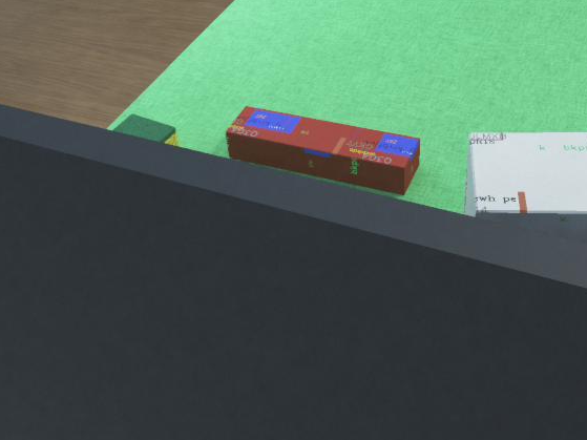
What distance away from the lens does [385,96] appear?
92.6cm

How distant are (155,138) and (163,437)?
16.59 inches

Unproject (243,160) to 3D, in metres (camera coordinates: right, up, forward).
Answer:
(-0.053, 0.064, 0.860)

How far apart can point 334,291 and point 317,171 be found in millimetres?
510

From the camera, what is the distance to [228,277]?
34.9cm

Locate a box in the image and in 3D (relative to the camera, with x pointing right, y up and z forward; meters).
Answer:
[325,149], at (0.031, 0.070, 0.807)

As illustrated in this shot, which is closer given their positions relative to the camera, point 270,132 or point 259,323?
point 259,323

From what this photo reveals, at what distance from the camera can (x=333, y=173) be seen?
819 mm

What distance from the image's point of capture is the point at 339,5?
42.79 inches

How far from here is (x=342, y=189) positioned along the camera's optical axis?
0.31m

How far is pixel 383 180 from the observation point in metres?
0.80

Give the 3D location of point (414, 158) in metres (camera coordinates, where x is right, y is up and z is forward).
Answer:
(0.118, 0.061, 0.803)

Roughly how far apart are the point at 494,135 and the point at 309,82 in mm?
608

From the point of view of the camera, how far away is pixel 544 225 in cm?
33.5

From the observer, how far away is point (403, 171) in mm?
779

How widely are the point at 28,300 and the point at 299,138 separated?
1.391 feet

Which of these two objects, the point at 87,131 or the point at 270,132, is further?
the point at 270,132
